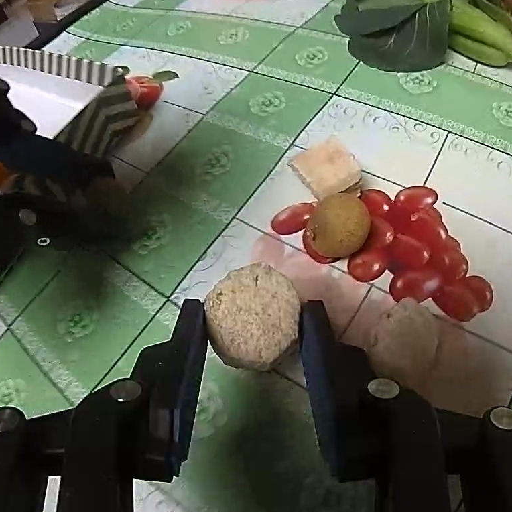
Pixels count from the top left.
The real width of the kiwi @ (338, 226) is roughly 2.2 centimetres.
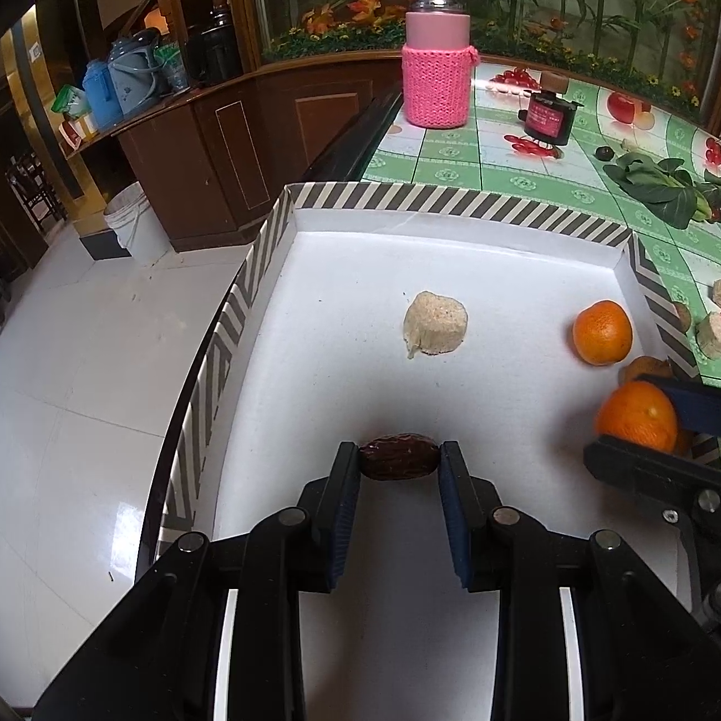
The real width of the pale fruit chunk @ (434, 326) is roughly 3.0 centimetres.
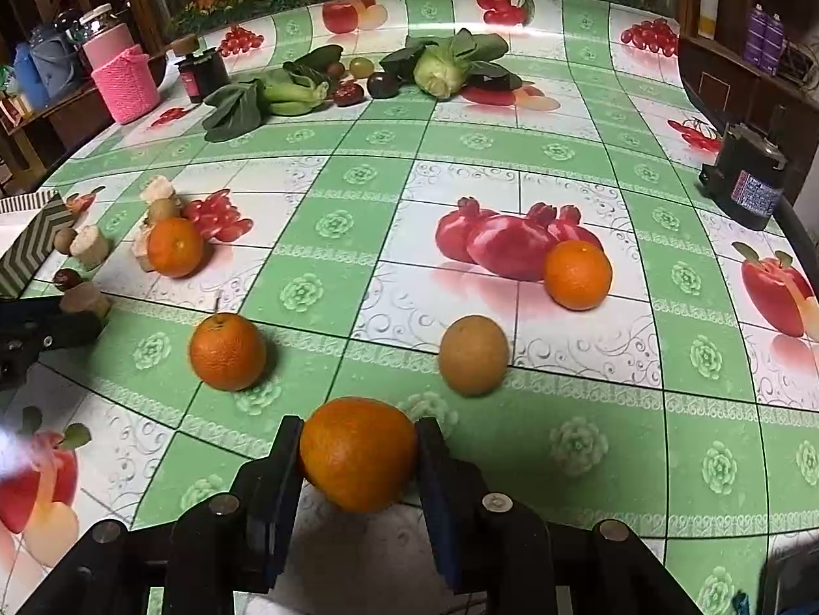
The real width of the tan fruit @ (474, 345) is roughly 2.5 centimetres.
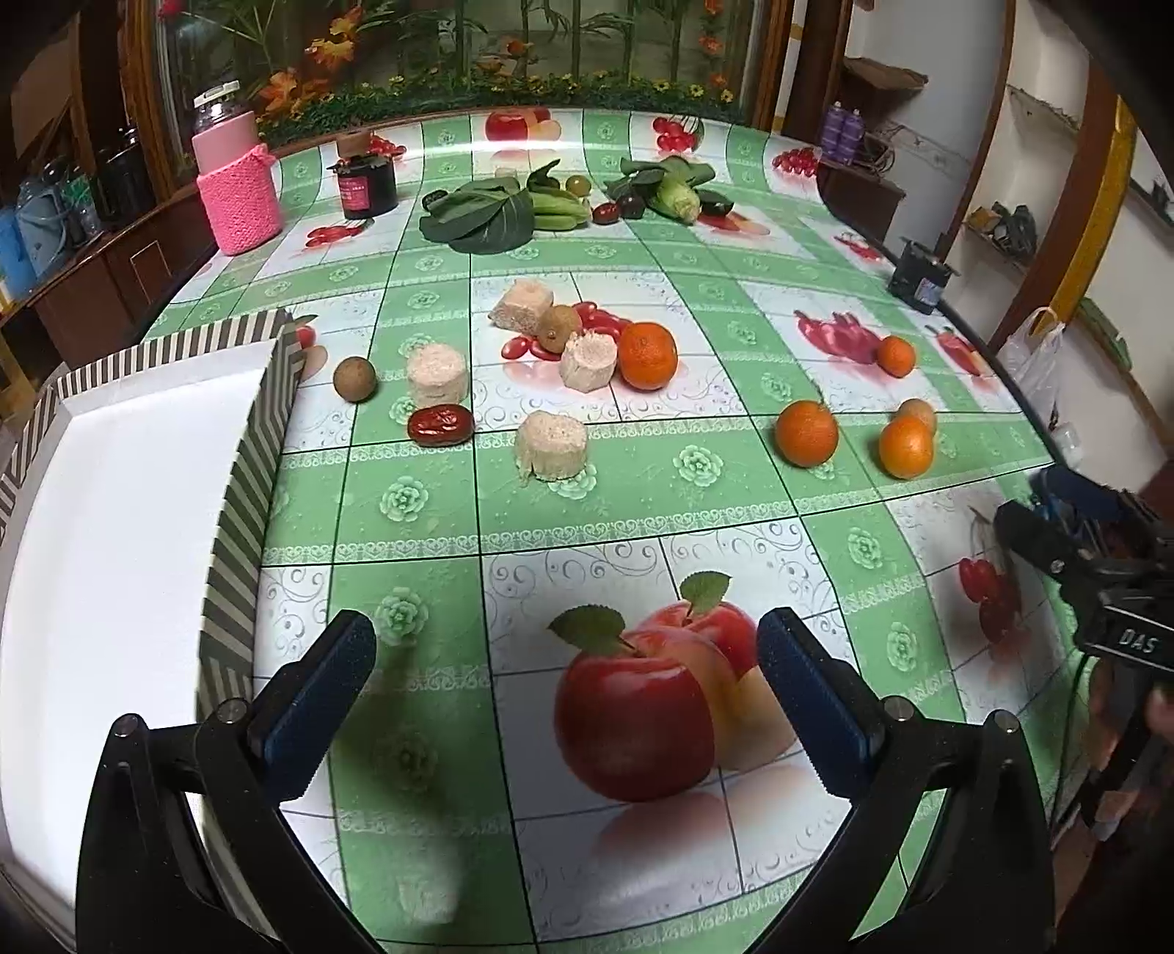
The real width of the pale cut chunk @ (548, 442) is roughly 2.8 centimetres.
